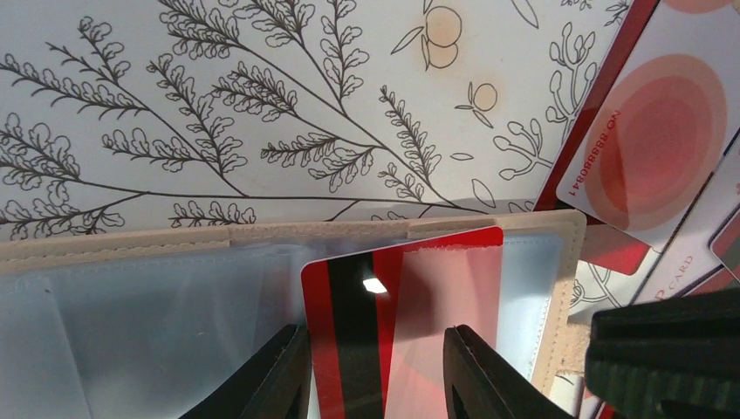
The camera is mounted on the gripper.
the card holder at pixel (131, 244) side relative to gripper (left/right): left
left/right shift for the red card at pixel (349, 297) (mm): 7 to the left
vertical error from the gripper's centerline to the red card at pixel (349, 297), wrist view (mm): 12 up
